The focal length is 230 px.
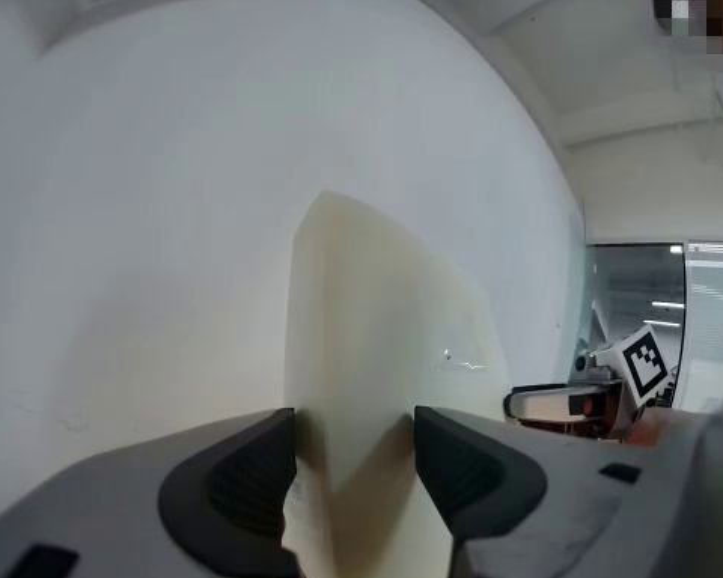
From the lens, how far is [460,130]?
62.7 centimetres

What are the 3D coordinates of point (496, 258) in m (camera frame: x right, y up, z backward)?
(0.471, 0.111, -0.731)

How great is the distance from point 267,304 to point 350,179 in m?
0.300

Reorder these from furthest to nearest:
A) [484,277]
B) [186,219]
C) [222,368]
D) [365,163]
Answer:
[484,277], [365,163], [222,368], [186,219]

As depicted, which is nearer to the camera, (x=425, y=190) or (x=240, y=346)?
(x=240, y=346)

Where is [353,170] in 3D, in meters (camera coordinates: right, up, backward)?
(-0.017, 0.250, -0.452)

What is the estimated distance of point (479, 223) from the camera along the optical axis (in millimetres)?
674

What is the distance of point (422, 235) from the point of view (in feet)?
1.807

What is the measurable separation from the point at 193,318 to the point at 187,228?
149 mm

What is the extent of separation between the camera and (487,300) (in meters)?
0.698

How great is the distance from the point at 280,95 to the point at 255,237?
0.987 feet

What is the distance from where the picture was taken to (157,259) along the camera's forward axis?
0.289m

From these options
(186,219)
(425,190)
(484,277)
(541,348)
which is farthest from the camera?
(541,348)

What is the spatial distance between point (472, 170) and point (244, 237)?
0.694 m

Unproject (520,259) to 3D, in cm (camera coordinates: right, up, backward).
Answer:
(65.7, 12.7, -83.5)

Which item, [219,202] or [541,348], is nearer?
[219,202]

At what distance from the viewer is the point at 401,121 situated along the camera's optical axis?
51.0cm

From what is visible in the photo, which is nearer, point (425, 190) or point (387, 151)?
point (387, 151)

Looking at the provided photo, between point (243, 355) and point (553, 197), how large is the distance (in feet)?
5.596

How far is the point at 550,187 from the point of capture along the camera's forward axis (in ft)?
3.557

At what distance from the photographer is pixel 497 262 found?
737 millimetres

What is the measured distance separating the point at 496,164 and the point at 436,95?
0.345m

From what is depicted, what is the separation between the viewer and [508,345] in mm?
817
